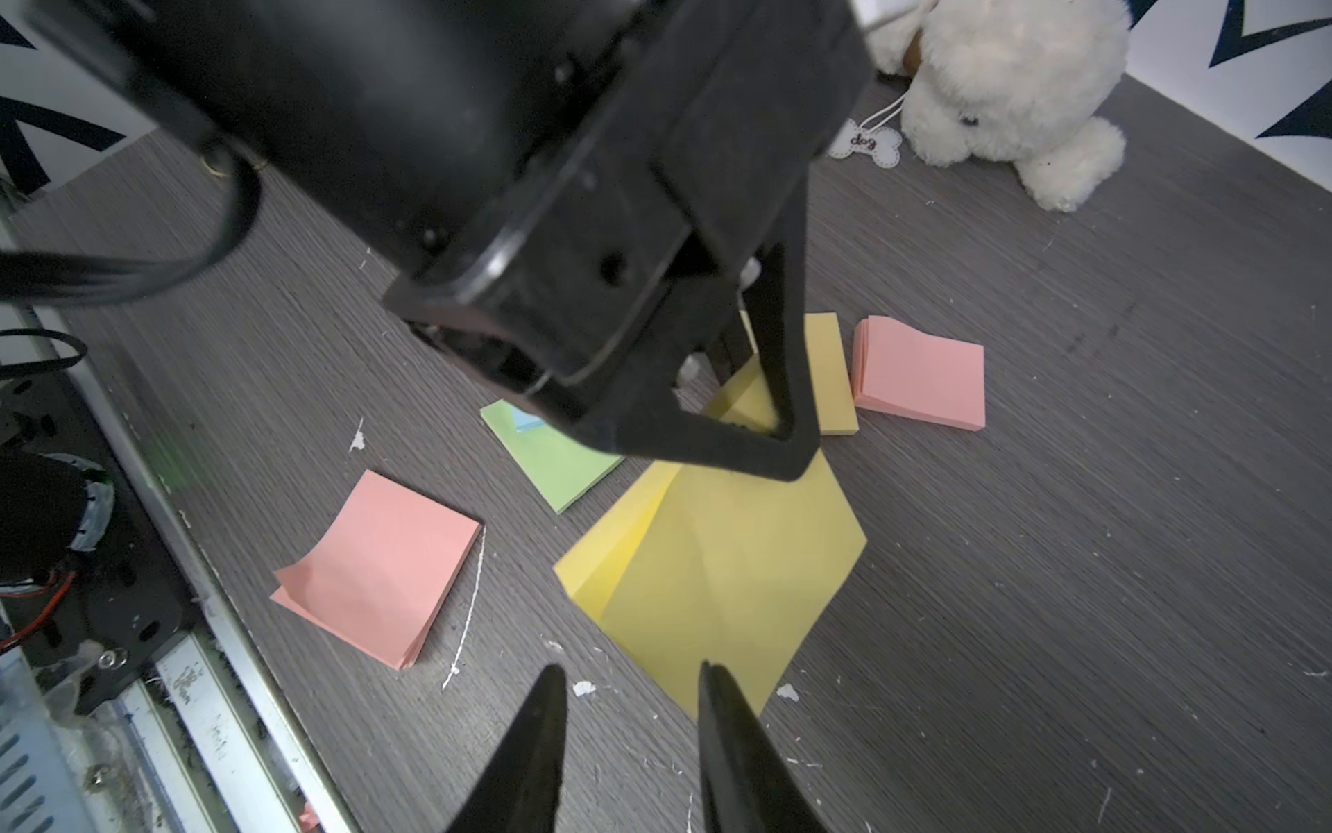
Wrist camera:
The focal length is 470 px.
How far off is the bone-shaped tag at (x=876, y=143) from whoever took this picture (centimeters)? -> 34.7
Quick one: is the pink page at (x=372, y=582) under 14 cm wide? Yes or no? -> Yes.
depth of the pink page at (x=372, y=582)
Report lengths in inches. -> 9.8
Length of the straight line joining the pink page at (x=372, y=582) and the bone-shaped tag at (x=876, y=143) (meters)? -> 0.431
